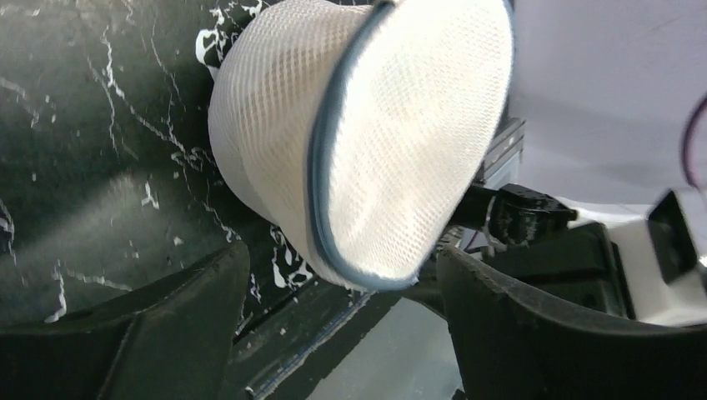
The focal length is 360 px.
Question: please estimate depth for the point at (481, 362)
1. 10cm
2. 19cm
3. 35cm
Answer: 1

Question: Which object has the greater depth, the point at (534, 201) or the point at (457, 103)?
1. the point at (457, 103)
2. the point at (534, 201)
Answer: 2

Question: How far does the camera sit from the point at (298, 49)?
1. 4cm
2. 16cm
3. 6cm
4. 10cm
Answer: 2

